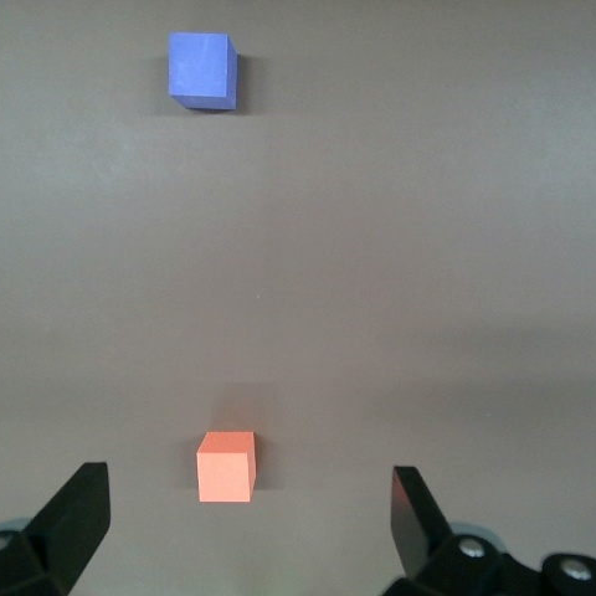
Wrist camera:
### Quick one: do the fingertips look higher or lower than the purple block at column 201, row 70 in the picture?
In the picture, the fingertips appear lower than the purple block at column 201, row 70.

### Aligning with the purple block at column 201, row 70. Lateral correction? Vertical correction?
The horizontal and vertical correction to target the purple block at column 201, row 70 is 7.1 cm to the left and 25.3 cm up.

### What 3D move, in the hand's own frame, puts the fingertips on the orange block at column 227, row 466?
In the end effector's own frame, reaching the orange block at column 227, row 466 takes a move of 5.4 cm to the left, 17.9 cm down and 37.7 cm forward.

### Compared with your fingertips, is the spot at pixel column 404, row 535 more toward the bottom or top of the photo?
The spot at pixel column 404, row 535 is closer to the bottom edge than the fingertips.

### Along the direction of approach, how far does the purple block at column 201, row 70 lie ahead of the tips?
The gripper's remaining advance to be level with the purple block at column 201, row 70 is 35.1 cm.

